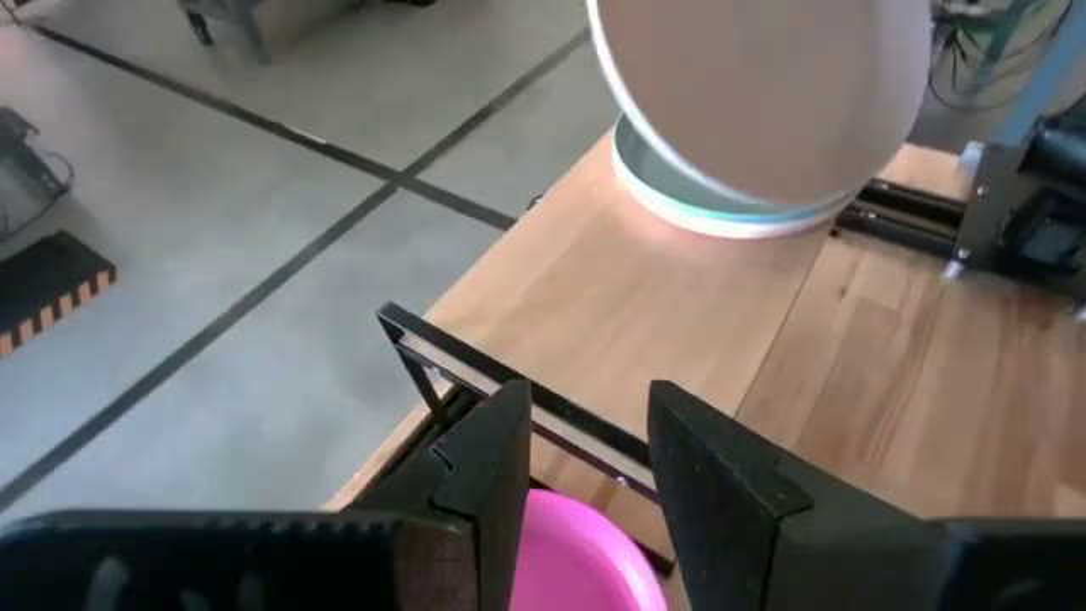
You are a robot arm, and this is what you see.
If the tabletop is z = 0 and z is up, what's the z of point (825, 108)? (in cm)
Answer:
It's 9.4 cm up.
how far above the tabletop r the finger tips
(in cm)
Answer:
The drop is 17.3 cm.
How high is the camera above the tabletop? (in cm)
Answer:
It's 27.0 cm up.
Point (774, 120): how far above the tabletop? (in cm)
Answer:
Its height is 9.5 cm.
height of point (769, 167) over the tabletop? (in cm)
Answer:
It's 8.4 cm up.
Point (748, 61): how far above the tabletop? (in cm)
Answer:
Its height is 11.4 cm.
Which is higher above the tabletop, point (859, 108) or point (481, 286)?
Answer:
Point (859, 108) is higher.
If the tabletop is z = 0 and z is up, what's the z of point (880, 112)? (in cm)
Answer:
It's 9.4 cm up.
